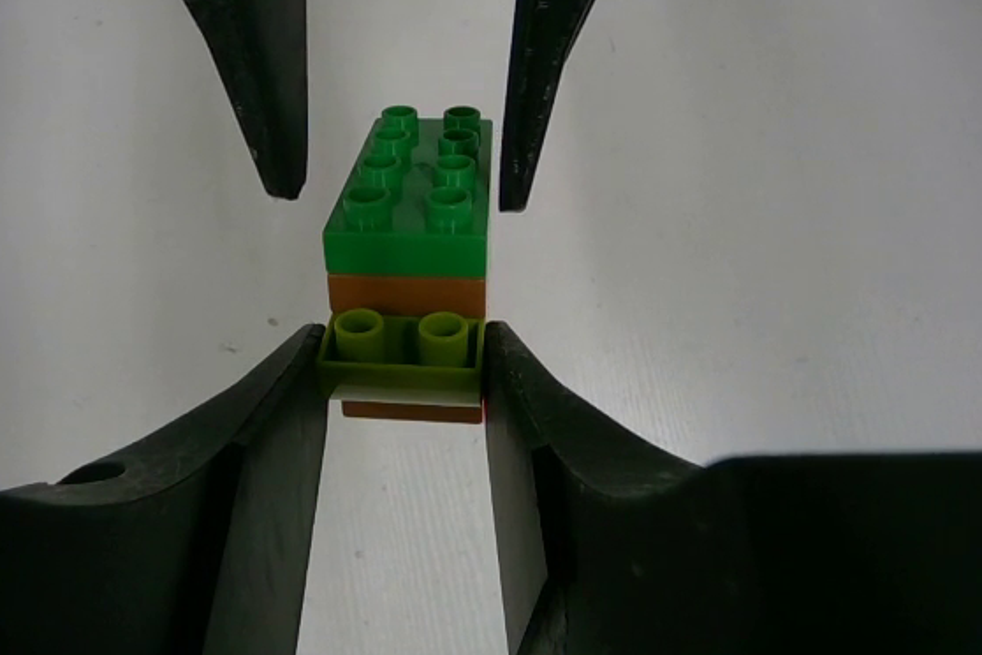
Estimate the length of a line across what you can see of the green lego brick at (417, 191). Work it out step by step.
Actual span ~ 3.0 cm
Edge pixels: (343, 189), (489, 193)
Apparent span = sqrt((489 - 343)**2 + (193 - 189)**2) = 146 px
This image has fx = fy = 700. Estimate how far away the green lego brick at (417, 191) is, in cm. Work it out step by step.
Depth = focal length * actual span / apparent span = 700 * 3.0 / 146 = 14.4 cm
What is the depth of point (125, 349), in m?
0.384
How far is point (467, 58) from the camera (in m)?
0.413
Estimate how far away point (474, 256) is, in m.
0.134
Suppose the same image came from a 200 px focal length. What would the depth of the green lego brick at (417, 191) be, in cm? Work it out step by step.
Depth = focal length * actual span / apparent span = 200 * 3.0 / 146 = 4.1 cm
